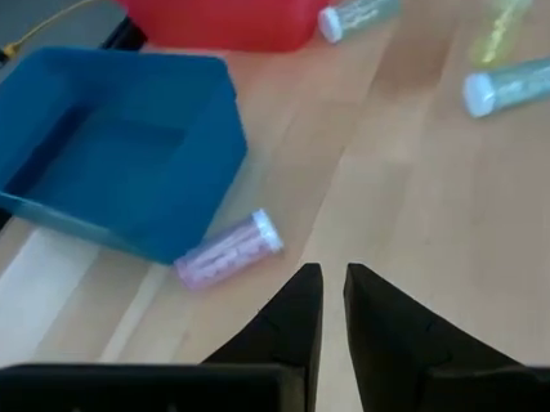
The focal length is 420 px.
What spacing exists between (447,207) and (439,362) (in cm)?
19.9

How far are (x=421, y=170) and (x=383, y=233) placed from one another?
5.1 cm

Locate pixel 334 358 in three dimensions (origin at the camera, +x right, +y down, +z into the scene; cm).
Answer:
(3.1, 7.9, 21.1)

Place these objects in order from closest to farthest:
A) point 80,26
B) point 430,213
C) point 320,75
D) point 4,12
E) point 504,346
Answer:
1. point 504,346
2. point 430,213
3. point 320,75
4. point 80,26
5. point 4,12

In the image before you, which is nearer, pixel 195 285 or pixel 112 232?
pixel 112 232

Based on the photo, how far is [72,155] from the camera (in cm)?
35.2

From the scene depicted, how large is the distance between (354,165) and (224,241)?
101mm

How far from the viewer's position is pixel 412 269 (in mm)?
226

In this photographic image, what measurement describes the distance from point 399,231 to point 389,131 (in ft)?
0.257

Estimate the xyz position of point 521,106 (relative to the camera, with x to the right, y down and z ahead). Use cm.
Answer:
(16.1, -6.5, 26.6)

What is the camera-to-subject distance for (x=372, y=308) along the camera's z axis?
8.0 cm

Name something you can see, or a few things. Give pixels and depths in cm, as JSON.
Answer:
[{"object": "purple vial", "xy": [228, 250], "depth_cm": 24.2}, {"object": "red bin", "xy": [215, 16], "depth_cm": 34.9}]

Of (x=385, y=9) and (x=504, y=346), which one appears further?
(x=385, y=9)

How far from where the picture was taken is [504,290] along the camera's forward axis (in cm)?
20.7

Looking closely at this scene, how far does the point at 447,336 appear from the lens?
0.067 meters

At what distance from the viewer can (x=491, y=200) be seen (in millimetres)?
236

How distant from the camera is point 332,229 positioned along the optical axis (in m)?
0.254

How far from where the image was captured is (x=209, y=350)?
0.762ft
